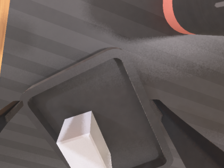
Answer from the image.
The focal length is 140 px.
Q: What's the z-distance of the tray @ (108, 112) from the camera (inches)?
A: Approximately 5.7 in.
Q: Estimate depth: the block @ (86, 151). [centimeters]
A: Approximately 11.6 cm.
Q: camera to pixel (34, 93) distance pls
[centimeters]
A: Approximately 11.8 cm.
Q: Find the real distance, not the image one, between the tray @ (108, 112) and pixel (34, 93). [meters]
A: Approximately 0.075 m.
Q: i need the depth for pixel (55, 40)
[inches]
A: Approximately 4.5 in.
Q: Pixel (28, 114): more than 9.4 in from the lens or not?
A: No.
